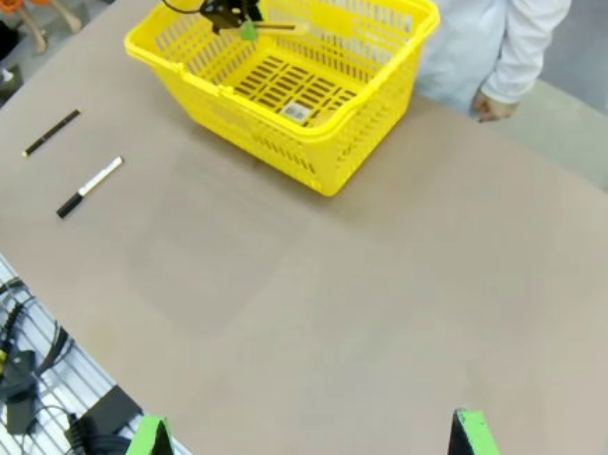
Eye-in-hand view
Depth to point column 189, row 353, please.
A: 66 cm
B: 138 cm
C: 15 cm
D: 31 cm
=> A
At what distance from the camera does point column 3, row 391 appear?
A: 28 cm
B: 68 cm
C: 107 cm
D: 43 cm
=> B
Distance between point column 69, row 306 and point column 189, row 353 please
A: 8 cm
B: 13 cm
C: 21 cm
=> C
Camera-to-point column 99, row 346 range?
A: 67 cm
B: 269 cm
C: 134 cm
=> A
Work out how far point column 69, row 306 is from the camera's viewpoint.
A: 42 cm
B: 70 cm
C: 25 cm
=> B
From the camera, how far is point column 551, row 197?
A: 39 cm
B: 60 cm
=> B
Work out how far point column 228, row 324 is from the camera's viewpoint.
A: 31 cm
B: 66 cm
=> B
30 cm — is point column 204, row 38 closer than that to the camera?
A: Yes
B: No
=> B
